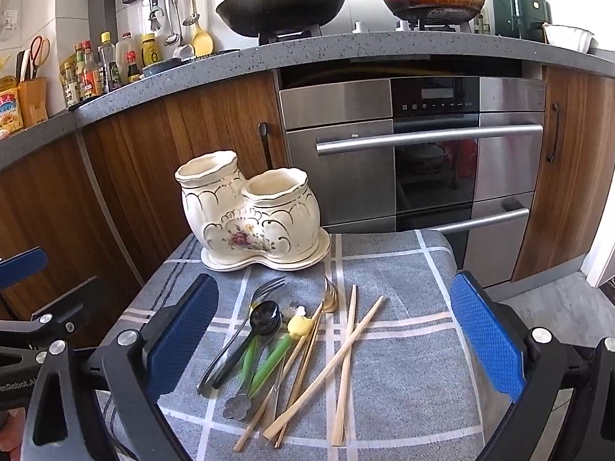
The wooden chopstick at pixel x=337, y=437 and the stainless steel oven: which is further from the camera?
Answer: The stainless steel oven is further.
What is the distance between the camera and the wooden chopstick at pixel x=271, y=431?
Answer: It's 0.173 meters away.
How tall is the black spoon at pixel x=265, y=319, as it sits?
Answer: It's 0.016 meters tall.
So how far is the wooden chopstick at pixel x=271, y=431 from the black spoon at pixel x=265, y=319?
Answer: That's roughly 0.129 meters.
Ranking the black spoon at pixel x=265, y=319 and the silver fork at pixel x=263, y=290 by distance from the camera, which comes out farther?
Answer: Looks like the silver fork.
